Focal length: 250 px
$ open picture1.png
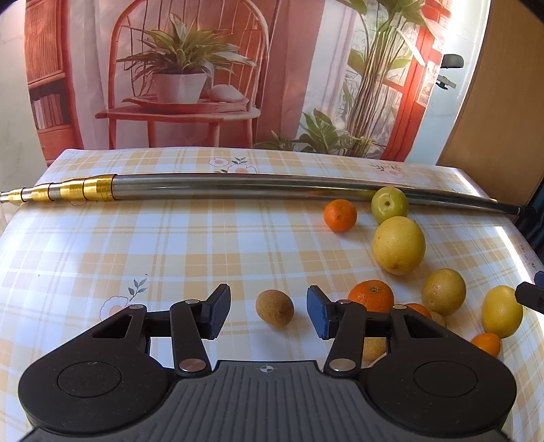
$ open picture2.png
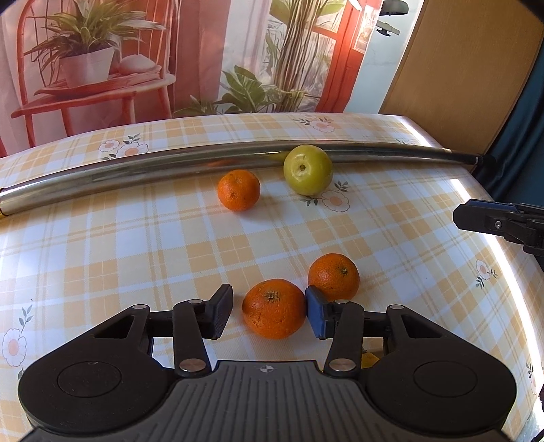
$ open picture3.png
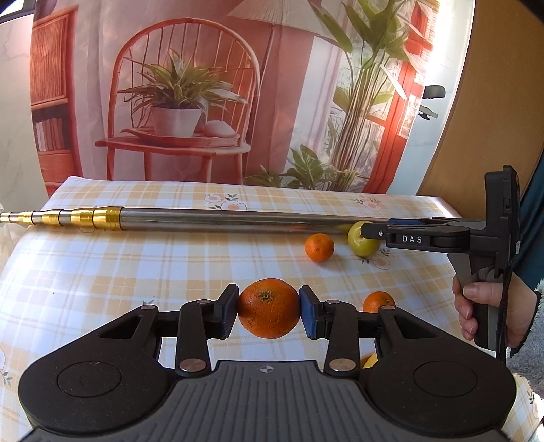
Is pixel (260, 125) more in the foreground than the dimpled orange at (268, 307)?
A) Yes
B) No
B
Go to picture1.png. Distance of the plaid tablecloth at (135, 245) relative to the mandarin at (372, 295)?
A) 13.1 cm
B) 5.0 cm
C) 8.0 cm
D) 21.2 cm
D
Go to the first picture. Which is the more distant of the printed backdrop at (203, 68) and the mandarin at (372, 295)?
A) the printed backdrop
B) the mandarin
A
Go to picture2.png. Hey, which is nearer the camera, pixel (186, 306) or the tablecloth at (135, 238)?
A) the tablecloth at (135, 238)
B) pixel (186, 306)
B
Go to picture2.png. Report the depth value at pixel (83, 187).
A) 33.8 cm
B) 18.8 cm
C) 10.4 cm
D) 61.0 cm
B
